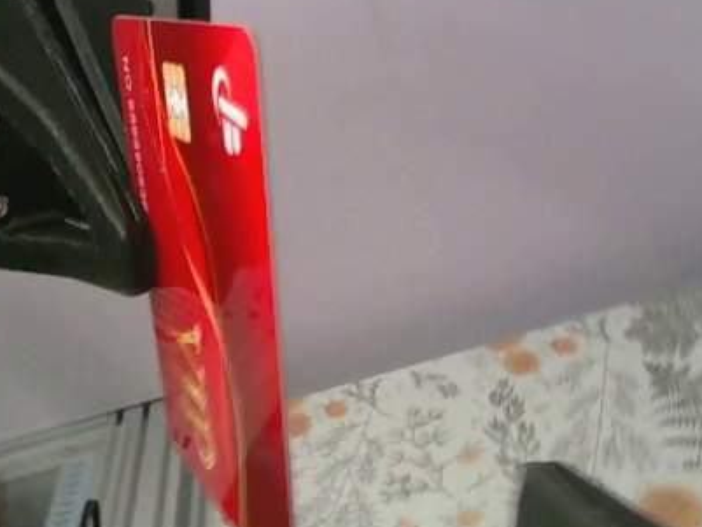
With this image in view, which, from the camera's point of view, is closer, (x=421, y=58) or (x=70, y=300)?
(x=421, y=58)

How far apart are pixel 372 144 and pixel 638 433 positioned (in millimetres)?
295

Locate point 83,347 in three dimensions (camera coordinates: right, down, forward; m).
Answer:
(-0.264, 0.083, 0.713)

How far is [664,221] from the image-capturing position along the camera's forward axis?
70.1cm

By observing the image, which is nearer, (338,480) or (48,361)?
(338,480)

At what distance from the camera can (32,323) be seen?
2.264 feet

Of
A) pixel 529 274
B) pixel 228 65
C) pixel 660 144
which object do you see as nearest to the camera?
pixel 228 65

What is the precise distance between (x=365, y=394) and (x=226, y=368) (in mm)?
586

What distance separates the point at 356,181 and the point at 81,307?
285 mm

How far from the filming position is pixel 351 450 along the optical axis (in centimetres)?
64.1

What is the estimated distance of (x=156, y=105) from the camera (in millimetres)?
110

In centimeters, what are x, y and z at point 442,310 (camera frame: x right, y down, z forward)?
(8.2, 4.4, 72.9)

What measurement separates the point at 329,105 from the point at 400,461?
0.953ft

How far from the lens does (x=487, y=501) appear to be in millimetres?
569

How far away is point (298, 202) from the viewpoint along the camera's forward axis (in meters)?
0.647

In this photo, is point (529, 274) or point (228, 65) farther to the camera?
point (529, 274)

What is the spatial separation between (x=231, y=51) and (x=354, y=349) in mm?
665

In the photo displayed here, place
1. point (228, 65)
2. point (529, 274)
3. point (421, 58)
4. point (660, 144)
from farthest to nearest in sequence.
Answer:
point (529, 274), point (660, 144), point (421, 58), point (228, 65)

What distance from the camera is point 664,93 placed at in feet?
2.080

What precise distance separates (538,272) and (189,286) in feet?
2.057

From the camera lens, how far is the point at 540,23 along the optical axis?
1.931 ft

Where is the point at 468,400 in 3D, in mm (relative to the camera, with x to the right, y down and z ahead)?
(95, 114, 652)

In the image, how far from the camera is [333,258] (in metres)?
0.683
